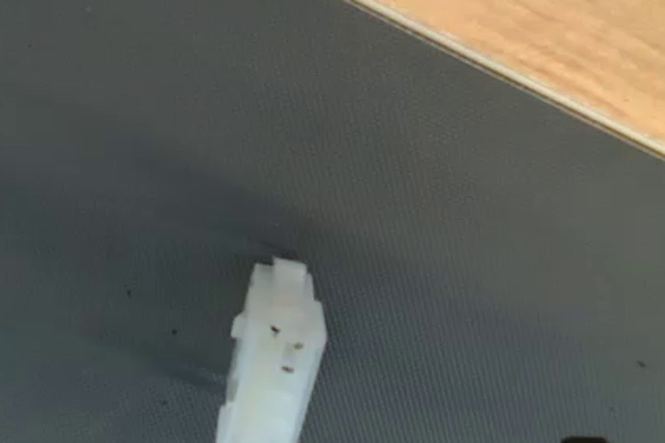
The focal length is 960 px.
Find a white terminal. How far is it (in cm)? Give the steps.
Pixel: (274, 364)
Opposite edges: (232, 357), (316, 372)
Size in the image = sqrt((316 - 232)**2 + (372 - 357)**2) = 85 px
Real size ~ 1.3 cm
Distance from the camera = focal length * real size / size in the image = 960 * 1.3 / 85 = 14.7 cm
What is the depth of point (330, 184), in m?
0.15
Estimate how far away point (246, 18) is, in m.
0.14
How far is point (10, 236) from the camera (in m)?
0.16
